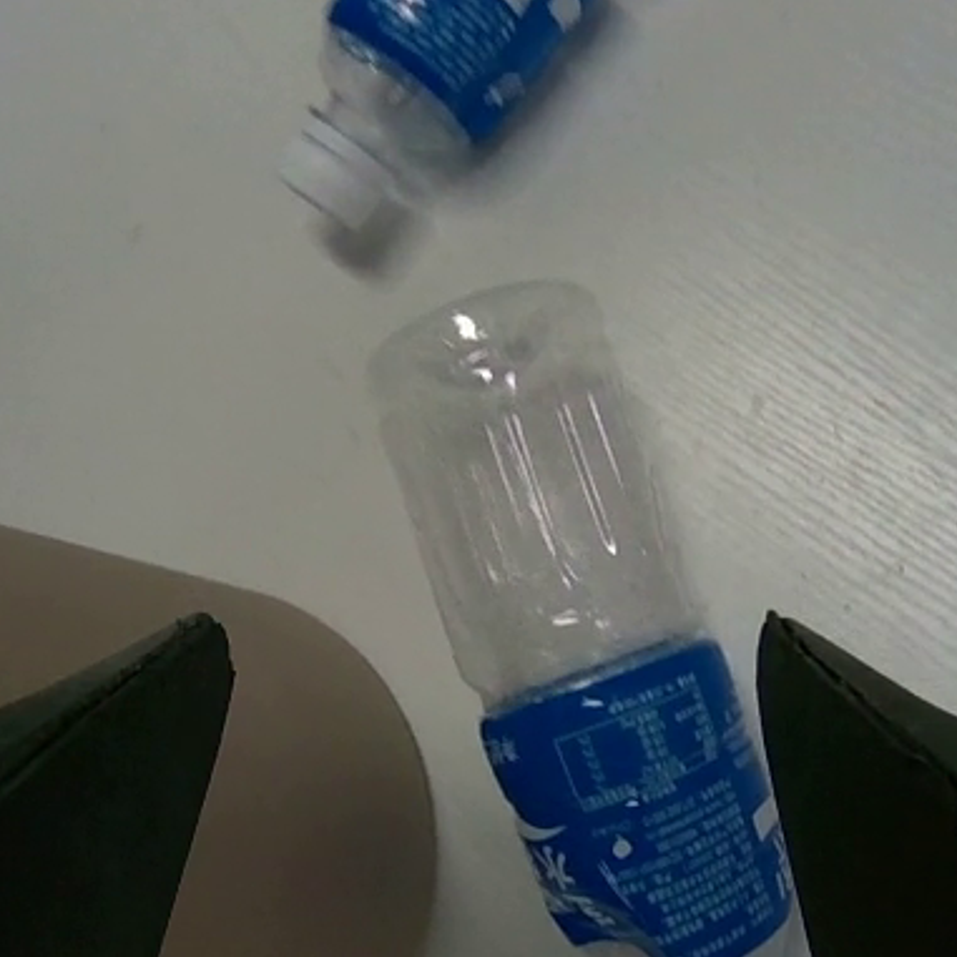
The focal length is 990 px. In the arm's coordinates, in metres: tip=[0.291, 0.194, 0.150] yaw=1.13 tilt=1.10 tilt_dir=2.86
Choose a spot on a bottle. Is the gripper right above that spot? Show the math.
Bottle: at (624, 764)
Where the gripper would land: (607, 666)
Offset right in the image ≈ 0.005 m
Offset up in the image ≈ -0.022 m
Image right, in the arm's axes = (cos(yaw), sin(yaw)) = (cos(1.13), sin(1.13)) = (0.427, 0.904)
Image up, in the arm's axes = (-sin(yaw), cos(yaw)) = (-0.904, 0.427)
Move = offset right × image right + offset up × image up = 0.005 × (0.427, 0.904) + (-0.022) × (-0.904, 0.427) = (0.022, -0.005) m
Goal = tip + move = (0.291, 0.194) + (0.022, -0.005) = (0.313, 0.189) m
Distance to move = √(0.022² + (-0.005)²) = 0.023 m
Lined up (within 0.02 m)? 0.023 ≥ 0.02, so no
